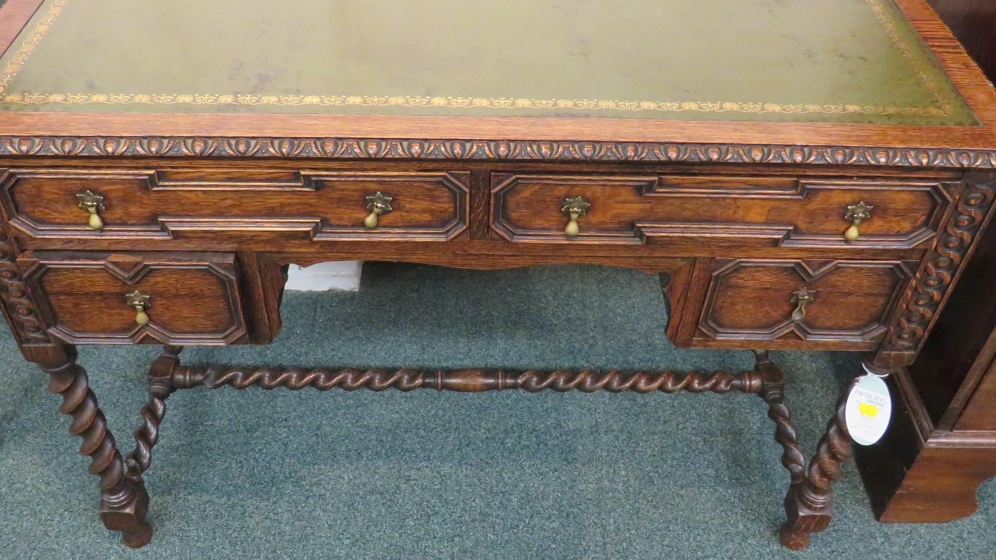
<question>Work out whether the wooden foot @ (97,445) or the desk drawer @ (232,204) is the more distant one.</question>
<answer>the wooden foot</answer>
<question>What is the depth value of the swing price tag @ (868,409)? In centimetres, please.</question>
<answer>142.5 centimetres</answer>
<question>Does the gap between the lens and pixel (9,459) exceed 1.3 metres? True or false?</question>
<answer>true</answer>
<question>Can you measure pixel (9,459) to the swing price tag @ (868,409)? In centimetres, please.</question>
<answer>125.4 centimetres</answer>
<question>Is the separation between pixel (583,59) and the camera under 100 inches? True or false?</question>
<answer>true</answer>
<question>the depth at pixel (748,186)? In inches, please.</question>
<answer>46.6 inches</answer>
